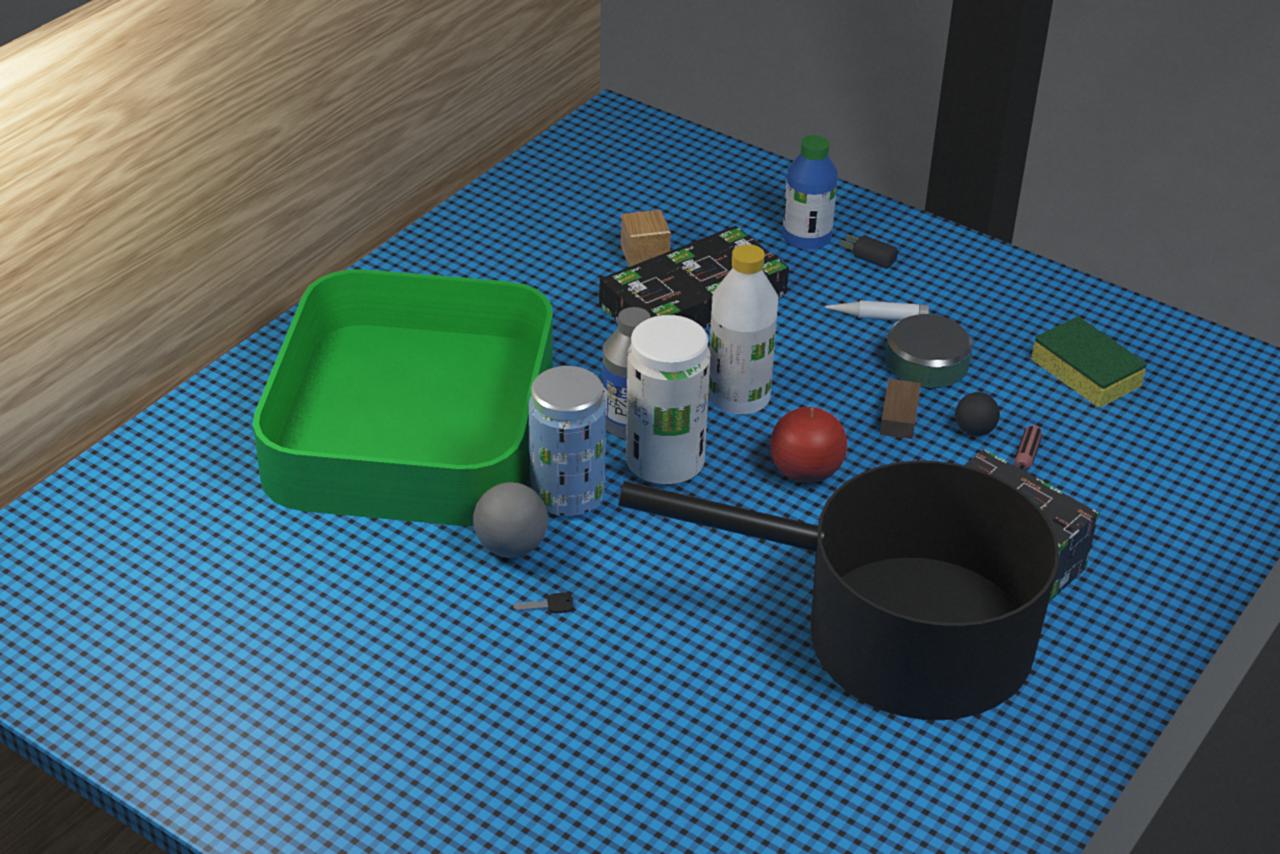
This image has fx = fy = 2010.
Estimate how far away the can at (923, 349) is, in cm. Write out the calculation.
Actual size ≈ 8.4 cm
Edges: (886, 345), (970, 356)
Size in the image = √((970 - 886)² + (356 - 345)²) = 85 px
Depth = focal length · actual size / size in the image = 2010 · 8.4 / 85 = 198.6 cm
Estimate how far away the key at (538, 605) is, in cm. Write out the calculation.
Actual size ≈ 5.1 cm
Edges: (514, 608), (572, 601)
Size in the image = √((572 - 514)² + (608 - 601)²) = 58 px
Depth = focal length · actual size / size in the image = 2010 · 5.1 / 58 = 176.7 cm
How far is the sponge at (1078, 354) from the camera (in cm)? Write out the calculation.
Actual size ≈ 10.3 cm
Edges: (1046, 332), (1130, 390)
Size in the image = √((1130 - 1046)² + (390 - 332)²) = 102 px
Depth = focal length · actual size / size in the image = 2010 · 10.3 / 102 = 203.0 cm
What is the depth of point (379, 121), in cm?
211.4
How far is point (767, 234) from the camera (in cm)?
220.3
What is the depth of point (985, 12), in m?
3.224
